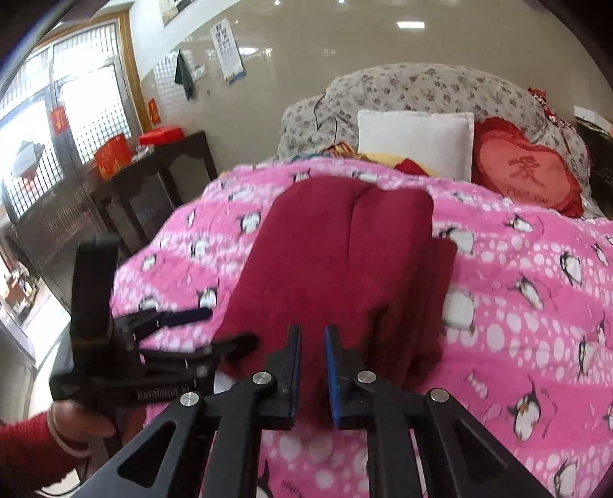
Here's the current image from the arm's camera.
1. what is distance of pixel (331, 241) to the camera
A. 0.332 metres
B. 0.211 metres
B
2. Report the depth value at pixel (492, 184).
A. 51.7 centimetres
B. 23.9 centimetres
A
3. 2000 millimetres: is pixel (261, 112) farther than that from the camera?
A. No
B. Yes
A
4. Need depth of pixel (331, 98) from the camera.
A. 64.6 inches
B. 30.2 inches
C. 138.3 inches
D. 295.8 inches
B
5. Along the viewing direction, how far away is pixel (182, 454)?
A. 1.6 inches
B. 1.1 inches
A
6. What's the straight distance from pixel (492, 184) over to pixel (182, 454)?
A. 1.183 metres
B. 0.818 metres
B
